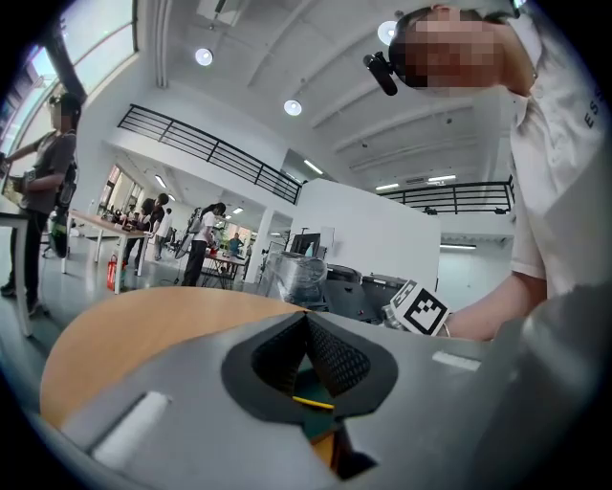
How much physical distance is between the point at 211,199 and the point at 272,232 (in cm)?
297.2

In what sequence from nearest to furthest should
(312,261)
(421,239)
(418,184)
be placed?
(312,261), (421,239), (418,184)

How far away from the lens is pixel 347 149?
5548 mm

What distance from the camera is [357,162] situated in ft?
19.981

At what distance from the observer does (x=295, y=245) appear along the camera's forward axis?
3.555 metres

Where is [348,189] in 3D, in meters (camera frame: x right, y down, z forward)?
(0.982, -1.246, 3.176)

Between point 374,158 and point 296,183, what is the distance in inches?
143.78

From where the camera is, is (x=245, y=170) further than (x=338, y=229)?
Yes

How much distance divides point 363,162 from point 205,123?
20.489 ft

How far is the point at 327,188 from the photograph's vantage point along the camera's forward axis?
378.2 centimetres

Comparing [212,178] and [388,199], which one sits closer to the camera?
[388,199]

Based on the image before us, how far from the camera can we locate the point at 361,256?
8.153 feet

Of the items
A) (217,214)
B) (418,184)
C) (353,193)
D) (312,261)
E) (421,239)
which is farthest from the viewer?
(418,184)

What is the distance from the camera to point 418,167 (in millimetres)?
4857

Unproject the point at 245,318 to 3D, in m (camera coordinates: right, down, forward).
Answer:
(-0.240, 0.295, 0.507)

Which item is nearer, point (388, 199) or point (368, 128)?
point (388, 199)

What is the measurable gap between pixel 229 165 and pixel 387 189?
22.873 feet

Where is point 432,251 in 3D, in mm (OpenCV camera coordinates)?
(1781, 110, 1656)

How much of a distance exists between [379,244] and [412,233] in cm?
56.9

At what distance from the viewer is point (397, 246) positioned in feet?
6.767

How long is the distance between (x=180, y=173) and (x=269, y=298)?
4358mm

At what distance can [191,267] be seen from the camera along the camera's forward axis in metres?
1.893

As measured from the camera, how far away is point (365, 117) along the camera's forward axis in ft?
12.595
